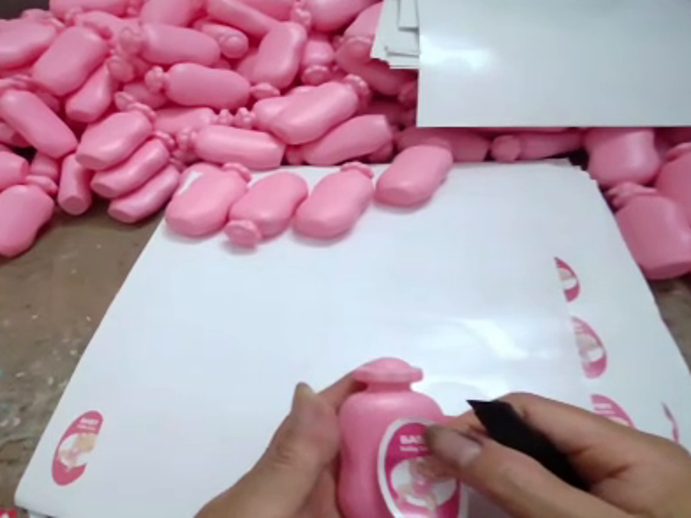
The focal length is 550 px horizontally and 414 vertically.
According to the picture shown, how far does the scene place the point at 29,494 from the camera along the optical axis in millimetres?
250

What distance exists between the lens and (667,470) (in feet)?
0.58

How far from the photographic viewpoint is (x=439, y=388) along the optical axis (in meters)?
0.29

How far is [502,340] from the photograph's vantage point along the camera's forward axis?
0.32 meters

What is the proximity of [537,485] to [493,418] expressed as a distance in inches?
1.07

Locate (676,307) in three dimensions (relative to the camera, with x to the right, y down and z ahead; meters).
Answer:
(0.198, 0.041, 0.383)

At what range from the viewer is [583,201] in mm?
428

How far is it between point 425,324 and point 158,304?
0.523ft

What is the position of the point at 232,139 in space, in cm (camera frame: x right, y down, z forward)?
(-9.2, -12.4, 43.6)

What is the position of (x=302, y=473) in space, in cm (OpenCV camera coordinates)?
(-1.4, 8.9, 16.7)

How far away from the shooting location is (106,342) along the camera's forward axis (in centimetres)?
30.6

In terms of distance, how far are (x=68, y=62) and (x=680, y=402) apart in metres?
0.51

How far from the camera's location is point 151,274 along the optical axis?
0.34 meters

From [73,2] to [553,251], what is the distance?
19.22 inches

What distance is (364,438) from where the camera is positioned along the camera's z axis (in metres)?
0.20

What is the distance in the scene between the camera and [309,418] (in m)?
0.18

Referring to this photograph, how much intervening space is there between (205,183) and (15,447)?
0.26m
